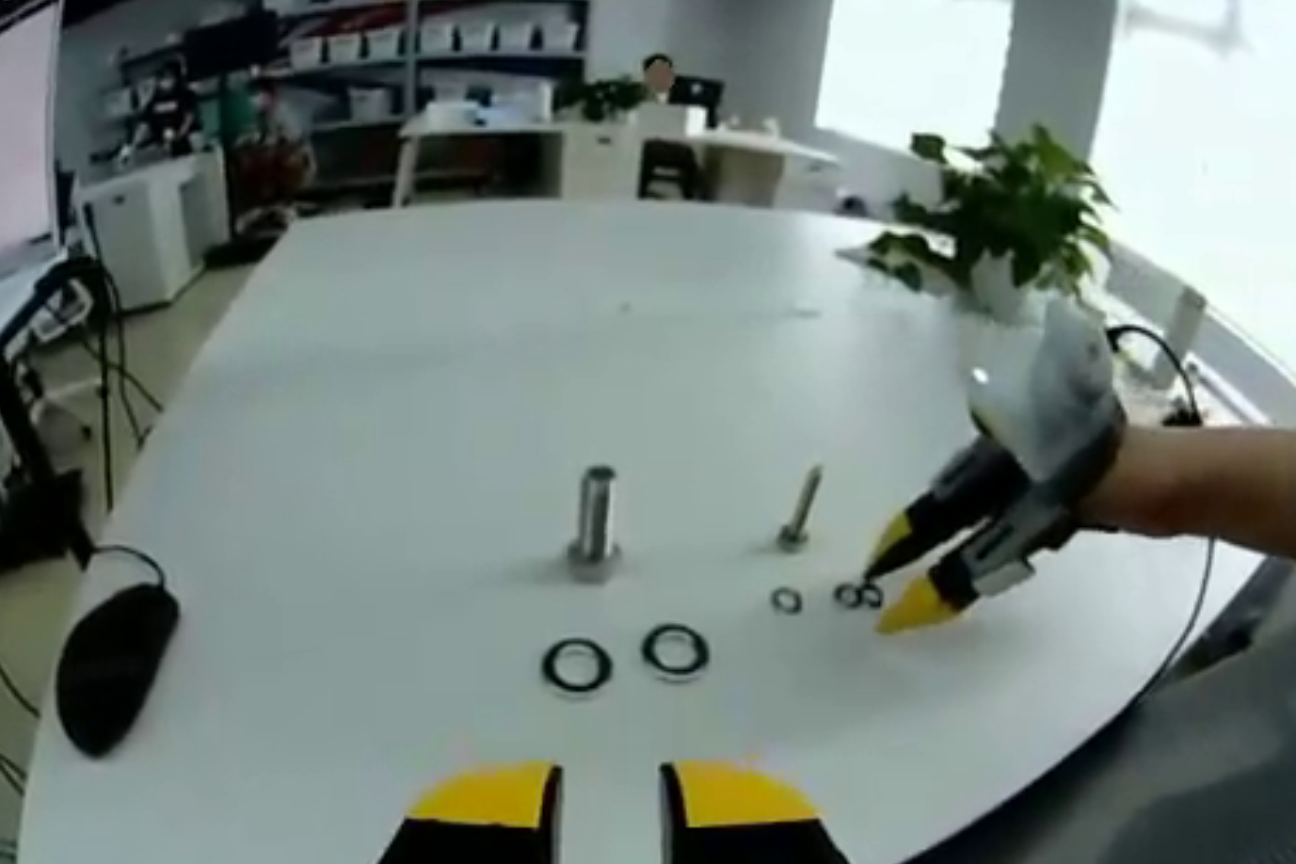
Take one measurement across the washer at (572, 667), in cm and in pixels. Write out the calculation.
True size ≈ 3.6 cm
Opposite edges: (540, 667), (611, 667)
Size in pixels = 611 − 540 = 71 px
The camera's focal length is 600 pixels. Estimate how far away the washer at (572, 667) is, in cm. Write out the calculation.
Distance = focal length × true size / size in pixels = 600 × 3.6 / 71 = 30.4 cm
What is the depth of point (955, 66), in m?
2.13
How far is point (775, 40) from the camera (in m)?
3.62
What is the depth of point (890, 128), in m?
2.80
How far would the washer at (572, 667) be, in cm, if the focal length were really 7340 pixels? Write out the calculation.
Distance = focal length × true size / size in pixels = 7340 × 3.6 / 71 = 372.2 cm
